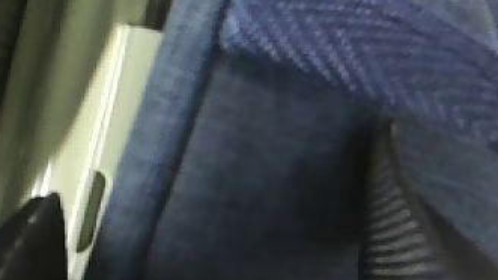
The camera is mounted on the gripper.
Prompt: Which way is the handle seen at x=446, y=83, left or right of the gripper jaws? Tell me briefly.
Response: Right.

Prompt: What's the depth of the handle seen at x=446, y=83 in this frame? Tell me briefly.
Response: Around 10.3 cm.

